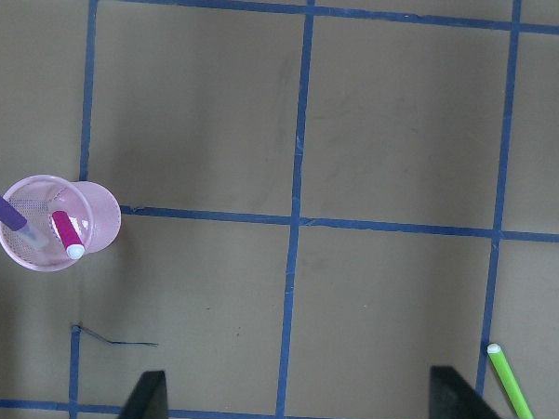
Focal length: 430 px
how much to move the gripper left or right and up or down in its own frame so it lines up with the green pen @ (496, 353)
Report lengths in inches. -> 10.2 in right, 5.2 in down
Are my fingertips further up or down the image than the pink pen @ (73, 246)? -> down
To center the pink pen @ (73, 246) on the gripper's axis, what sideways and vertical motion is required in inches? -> 7.2 in left, 0.4 in up
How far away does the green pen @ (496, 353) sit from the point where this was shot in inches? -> 19.9 in
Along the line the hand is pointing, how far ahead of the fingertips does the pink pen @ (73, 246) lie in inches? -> 9.1 in
